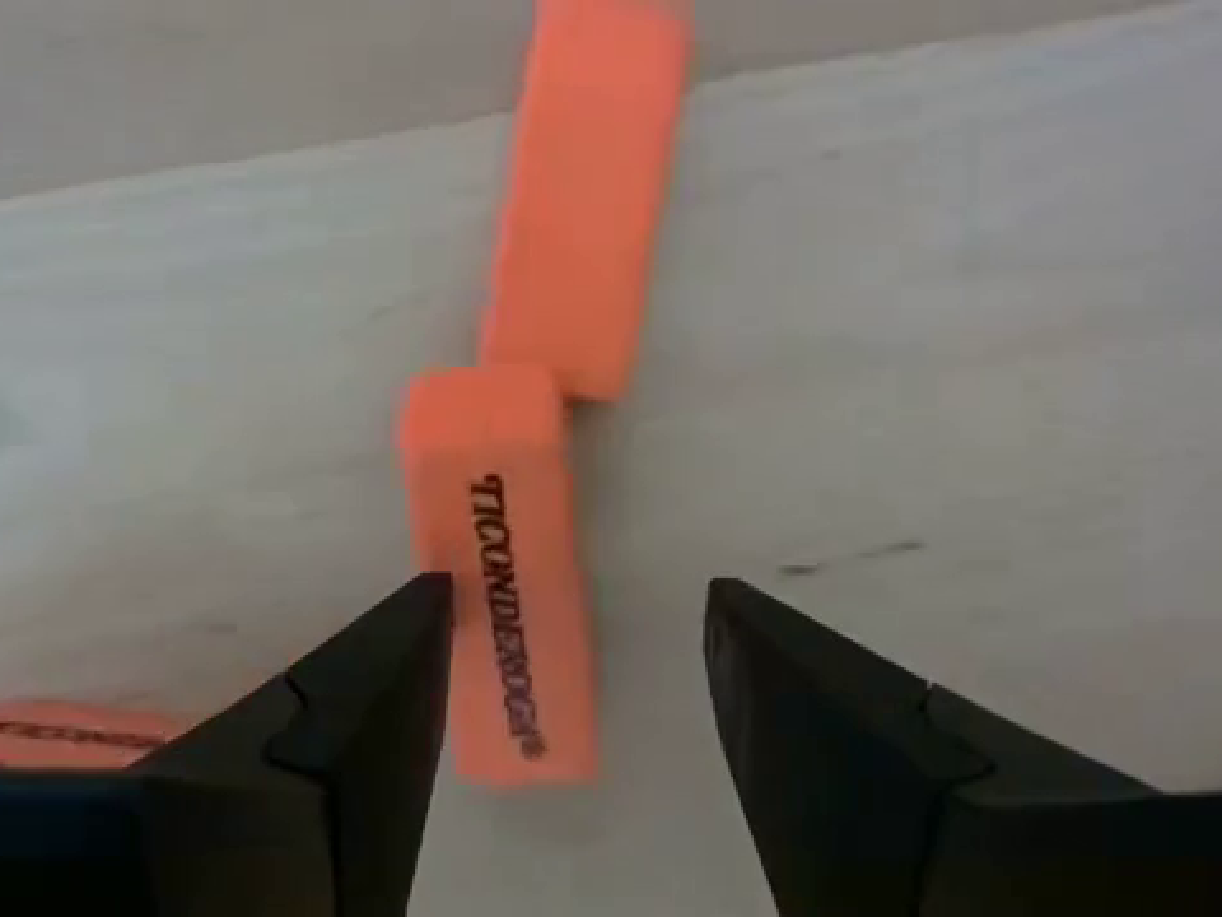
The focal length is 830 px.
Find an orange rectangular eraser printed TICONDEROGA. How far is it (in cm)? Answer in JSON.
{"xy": [482, 416], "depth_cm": 10.7}
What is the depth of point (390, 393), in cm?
12.3
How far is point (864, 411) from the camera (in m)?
0.125
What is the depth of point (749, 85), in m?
0.120
